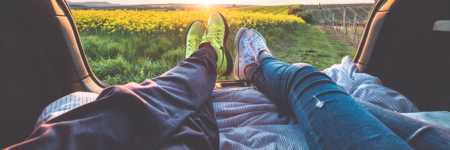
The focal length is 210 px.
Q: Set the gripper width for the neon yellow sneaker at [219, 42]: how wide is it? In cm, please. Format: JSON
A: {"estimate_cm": 11}
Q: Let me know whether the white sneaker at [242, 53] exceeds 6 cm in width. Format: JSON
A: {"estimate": true}
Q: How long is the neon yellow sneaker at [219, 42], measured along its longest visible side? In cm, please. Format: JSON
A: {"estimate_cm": 29}
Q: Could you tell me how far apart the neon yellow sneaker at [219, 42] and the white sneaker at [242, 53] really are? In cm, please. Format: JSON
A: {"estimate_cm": 11}
